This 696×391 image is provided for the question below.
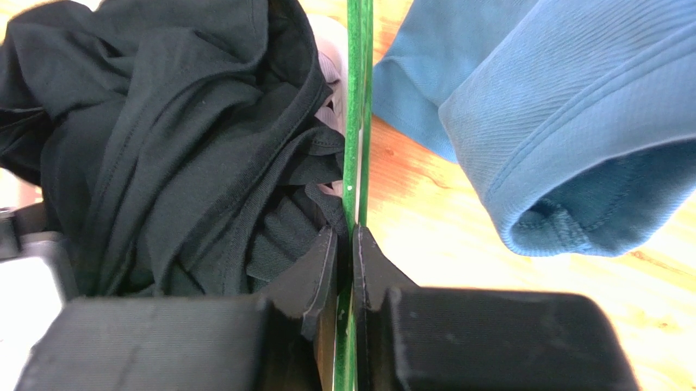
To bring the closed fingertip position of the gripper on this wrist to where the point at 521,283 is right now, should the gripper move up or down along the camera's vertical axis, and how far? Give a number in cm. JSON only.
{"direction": "down", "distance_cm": 7.1}

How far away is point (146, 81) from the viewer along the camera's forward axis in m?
0.213

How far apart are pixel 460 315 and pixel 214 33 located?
264mm

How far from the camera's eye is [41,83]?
0.234 m

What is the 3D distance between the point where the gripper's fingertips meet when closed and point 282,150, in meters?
0.098

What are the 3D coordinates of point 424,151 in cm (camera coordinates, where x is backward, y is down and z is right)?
(-35.4, -4.3, 8.2)

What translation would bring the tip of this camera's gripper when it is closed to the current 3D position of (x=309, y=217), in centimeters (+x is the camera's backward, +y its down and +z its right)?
(-8.4, -0.2, -2.2)

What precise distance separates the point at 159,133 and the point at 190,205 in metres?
0.046

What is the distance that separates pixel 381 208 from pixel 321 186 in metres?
0.129

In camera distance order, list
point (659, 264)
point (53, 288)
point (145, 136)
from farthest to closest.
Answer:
point (659, 264) → point (145, 136) → point (53, 288)

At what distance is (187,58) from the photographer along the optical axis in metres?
0.215

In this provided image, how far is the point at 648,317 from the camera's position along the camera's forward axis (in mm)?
338

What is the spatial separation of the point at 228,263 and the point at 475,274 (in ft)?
0.791

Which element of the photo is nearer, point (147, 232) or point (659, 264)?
point (147, 232)

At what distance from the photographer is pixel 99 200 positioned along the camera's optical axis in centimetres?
21.6

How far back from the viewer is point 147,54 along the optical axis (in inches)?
8.54

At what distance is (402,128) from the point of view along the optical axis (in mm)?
351

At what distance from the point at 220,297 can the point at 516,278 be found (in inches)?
14.45

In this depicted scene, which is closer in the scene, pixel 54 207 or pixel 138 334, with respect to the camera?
pixel 138 334

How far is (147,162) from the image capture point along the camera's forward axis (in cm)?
20.8

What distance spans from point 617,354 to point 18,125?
1.061ft

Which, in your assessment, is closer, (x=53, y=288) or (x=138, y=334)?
(x=138, y=334)

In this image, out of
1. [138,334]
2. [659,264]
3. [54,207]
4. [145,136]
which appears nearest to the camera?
[138,334]

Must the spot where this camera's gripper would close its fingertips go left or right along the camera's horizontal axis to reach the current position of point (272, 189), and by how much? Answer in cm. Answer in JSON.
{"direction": "left", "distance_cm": 4.4}

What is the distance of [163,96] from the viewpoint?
208mm

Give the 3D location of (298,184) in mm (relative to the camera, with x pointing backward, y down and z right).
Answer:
(-231, -7, -30)

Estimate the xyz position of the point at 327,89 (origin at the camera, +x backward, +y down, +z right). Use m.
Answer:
(-0.244, -0.073, -0.011)
